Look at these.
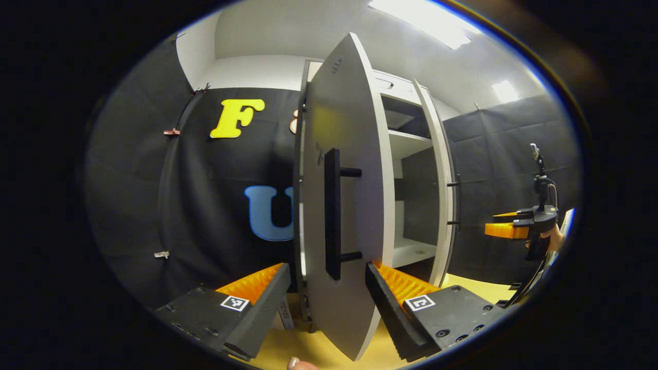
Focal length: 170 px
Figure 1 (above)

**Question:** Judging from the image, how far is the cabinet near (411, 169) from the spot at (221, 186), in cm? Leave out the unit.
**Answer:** 91.2

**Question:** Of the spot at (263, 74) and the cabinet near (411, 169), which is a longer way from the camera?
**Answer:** spot at (263, 74)

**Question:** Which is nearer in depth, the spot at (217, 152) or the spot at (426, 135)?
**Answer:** spot at (426, 135)

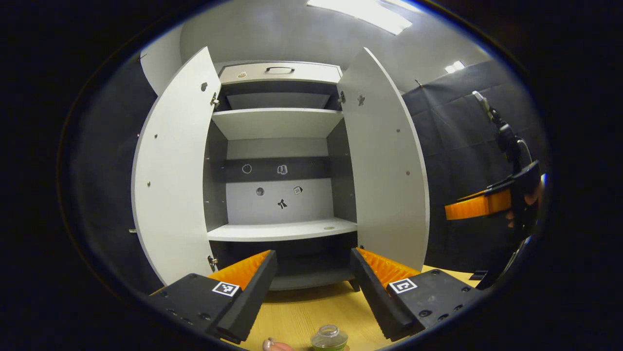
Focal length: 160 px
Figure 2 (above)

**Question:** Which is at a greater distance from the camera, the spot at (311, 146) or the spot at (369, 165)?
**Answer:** spot at (311, 146)

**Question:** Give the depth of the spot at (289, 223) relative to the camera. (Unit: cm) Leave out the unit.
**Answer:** 61.7

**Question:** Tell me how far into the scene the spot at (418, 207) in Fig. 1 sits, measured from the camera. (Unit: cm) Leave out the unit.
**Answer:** 63.6

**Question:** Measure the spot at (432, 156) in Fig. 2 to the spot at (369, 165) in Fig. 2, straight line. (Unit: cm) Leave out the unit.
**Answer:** 81.9

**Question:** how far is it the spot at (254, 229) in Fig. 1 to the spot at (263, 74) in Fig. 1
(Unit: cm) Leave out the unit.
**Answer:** 119.0

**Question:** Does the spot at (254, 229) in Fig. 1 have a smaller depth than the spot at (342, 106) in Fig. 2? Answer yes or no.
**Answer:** No.

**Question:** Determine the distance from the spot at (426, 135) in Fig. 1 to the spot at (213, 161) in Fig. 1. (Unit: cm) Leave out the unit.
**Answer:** 99.4

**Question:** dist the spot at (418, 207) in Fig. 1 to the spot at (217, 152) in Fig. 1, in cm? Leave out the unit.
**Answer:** 100.5

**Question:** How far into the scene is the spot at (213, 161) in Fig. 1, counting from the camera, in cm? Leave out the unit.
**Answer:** 67.5

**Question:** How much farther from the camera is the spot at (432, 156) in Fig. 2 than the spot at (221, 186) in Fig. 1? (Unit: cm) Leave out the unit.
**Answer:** 13.7

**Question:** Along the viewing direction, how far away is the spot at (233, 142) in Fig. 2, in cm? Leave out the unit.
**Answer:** 67.1

